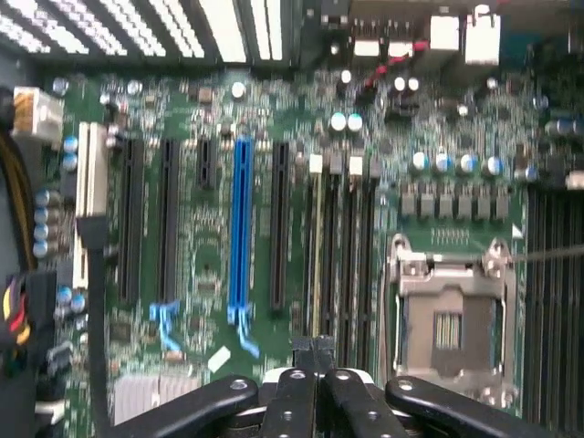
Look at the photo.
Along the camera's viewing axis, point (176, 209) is 20 centimetres out.
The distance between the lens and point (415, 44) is 19 centimetres.
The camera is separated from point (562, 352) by 20 centimetres.
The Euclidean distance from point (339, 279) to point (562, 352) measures 13 centimetres.
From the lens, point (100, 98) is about 19 centimetres away.
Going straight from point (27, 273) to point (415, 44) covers 23 centimetres.
